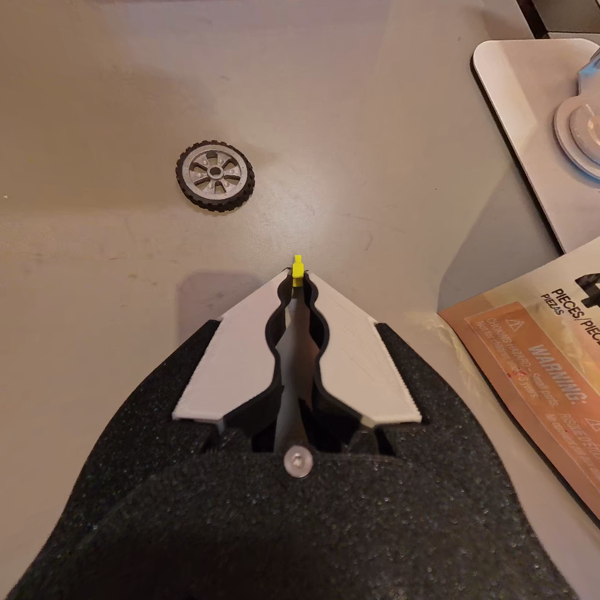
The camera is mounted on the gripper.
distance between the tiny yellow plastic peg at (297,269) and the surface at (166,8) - 9 inches
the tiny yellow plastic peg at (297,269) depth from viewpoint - 6 inches
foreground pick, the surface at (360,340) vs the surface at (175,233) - The surface at (360,340)
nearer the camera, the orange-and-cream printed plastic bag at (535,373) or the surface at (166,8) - The orange-and-cream printed plastic bag at (535,373)
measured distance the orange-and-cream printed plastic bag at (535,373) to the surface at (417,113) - 8 inches
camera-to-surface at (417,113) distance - 8 inches
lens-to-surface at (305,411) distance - 5 inches
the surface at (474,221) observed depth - 7 inches
